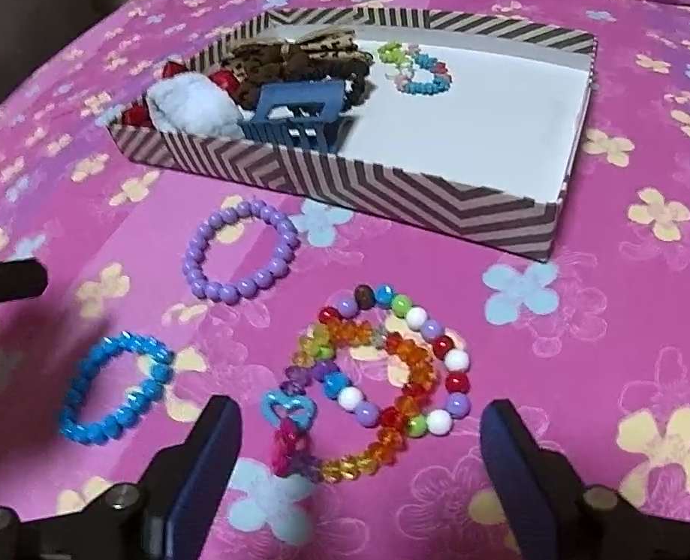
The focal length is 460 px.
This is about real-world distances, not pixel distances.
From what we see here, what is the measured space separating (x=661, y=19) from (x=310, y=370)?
0.575 meters

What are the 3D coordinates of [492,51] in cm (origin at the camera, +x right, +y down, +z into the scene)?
(12.5, -19.6, 34.5)

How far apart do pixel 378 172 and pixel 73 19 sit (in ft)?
5.130

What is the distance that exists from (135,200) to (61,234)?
0.228 ft

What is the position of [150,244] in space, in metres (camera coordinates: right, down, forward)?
(-0.122, -0.022, 0.269)

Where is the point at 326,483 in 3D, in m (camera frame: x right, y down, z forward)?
(-0.007, 0.076, 0.160)

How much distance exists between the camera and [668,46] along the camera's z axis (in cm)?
34.3

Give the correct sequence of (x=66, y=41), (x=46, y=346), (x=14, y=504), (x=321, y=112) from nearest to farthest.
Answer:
(x=14, y=504)
(x=46, y=346)
(x=321, y=112)
(x=66, y=41)

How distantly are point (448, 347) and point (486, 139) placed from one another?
0.155 m

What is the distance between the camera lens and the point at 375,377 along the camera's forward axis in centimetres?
18.5

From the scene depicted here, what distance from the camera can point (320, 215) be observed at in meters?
0.254

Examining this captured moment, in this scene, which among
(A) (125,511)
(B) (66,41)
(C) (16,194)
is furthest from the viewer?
(B) (66,41)

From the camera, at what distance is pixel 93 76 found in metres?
0.556

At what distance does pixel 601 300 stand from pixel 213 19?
2.118 feet

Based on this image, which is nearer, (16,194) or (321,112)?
(321,112)

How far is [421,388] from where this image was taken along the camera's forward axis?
6.51 inches

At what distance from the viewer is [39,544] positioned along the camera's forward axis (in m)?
0.061

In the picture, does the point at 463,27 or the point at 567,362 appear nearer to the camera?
the point at 567,362

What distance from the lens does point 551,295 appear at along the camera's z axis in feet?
0.633

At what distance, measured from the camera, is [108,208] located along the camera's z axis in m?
0.309

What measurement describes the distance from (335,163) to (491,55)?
222mm

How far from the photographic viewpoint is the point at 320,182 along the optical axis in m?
0.242
